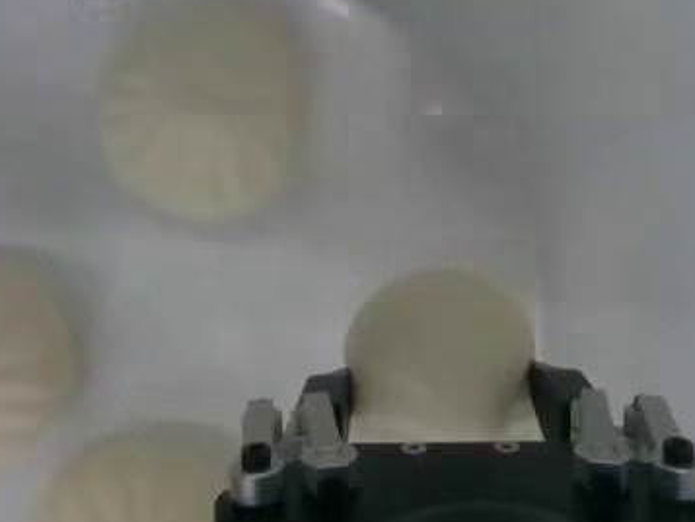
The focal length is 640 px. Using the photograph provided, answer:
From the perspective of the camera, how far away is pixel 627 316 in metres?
0.325

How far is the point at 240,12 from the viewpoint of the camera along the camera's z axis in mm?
251

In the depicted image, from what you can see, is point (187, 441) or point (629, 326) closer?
point (187, 441)

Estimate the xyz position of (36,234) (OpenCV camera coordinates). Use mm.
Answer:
(-120, -10, 261)

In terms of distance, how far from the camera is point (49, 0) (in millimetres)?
239

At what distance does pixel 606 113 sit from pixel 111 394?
26.3cm

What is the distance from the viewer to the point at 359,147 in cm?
27.4

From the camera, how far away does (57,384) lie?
0.270 m

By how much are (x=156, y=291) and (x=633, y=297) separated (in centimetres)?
23.4

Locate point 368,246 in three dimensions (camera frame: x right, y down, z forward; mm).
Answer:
(10, -7, 286)

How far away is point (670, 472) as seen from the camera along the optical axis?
143mm

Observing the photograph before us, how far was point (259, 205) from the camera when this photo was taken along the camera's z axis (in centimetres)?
27.7

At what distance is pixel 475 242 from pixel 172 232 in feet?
0.423

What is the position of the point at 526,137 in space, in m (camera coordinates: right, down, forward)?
(0.087, -0.060, 0.303)

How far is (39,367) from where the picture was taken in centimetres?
26.8

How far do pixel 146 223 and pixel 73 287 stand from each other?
0.038 metres

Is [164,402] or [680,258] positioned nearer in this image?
[164,402]

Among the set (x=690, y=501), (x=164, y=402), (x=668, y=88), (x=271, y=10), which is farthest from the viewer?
(x=668, y=88)

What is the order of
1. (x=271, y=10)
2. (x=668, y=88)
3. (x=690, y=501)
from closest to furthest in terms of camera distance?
(x=690, y=501) < (x=271, y=10) < (x=668, y=88)

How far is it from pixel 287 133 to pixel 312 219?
0.038 m

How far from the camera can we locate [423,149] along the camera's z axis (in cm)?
27.2

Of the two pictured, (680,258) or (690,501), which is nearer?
(690,501)

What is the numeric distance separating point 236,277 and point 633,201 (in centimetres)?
20.3
